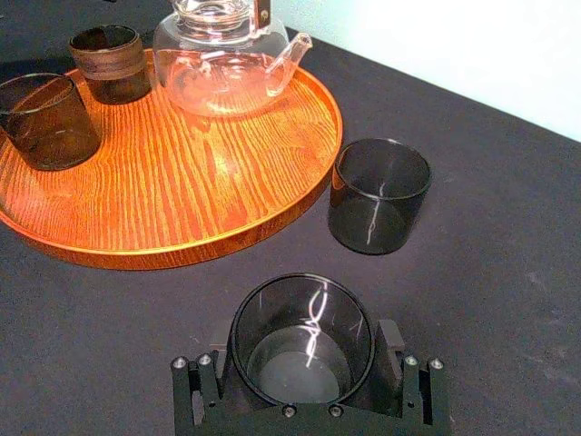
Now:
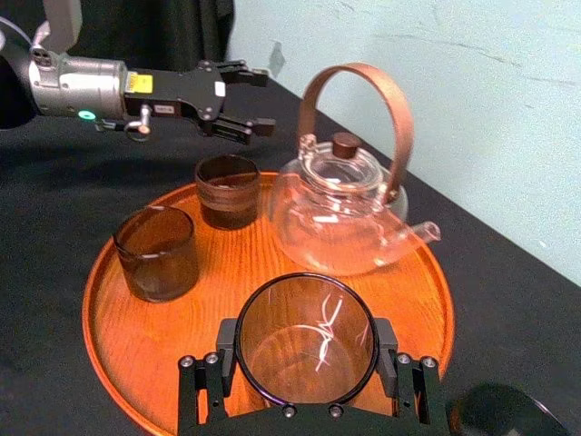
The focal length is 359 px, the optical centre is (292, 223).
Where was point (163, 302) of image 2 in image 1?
[68, 169]
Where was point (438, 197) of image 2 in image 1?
[329, 48]
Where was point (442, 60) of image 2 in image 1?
out of view
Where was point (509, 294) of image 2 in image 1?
[395, 108]
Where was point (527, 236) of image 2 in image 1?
[409, 62]
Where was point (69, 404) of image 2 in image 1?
out of view
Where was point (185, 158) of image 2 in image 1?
[63, 54]
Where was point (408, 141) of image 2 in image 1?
out of view
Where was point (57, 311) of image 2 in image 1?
out of view
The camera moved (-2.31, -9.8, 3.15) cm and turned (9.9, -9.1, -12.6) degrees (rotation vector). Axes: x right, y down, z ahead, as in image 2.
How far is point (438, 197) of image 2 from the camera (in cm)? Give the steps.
In image 1: (329, 48)
Lens distortion: small
Without the rotation = (329, 48) rotated by (-9.9, 9.1, 12.6) degrees = (414, 132)
Shift in y = 132 - 197 = -65 px
Pixels from centre = 132 - 223 = -91 px
Depth = (focal length * move down - pixels from centre * move ahead) / shift = (359 * (-9.8) - (-91) * 3.15) / (-65) = (-3518.2 - (-286.65)) / (-65) = -3231.55 / (-65) = 49.7 cm
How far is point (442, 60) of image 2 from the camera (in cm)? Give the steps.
In image 1: out of view, so can't triangulate
Depth by eye: about 45.1 cm
